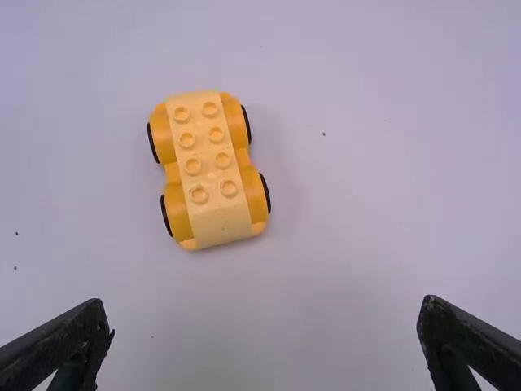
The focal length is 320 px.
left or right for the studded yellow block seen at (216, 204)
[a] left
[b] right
a
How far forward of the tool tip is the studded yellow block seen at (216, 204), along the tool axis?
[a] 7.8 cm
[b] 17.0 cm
a
